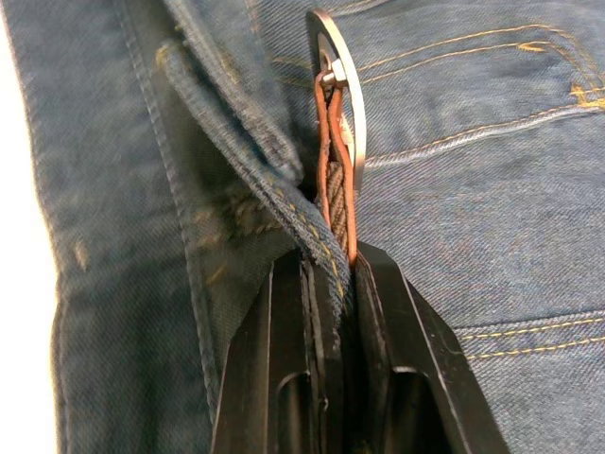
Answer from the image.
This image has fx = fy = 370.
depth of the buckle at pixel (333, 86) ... 9.0 cm
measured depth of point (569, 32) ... 15.2 cm
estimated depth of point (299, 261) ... 7.5 cm
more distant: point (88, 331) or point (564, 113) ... point (564, 113)
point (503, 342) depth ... 10.3 cm
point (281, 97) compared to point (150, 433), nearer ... point (150, 433)
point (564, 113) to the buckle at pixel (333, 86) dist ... 10.3 cm
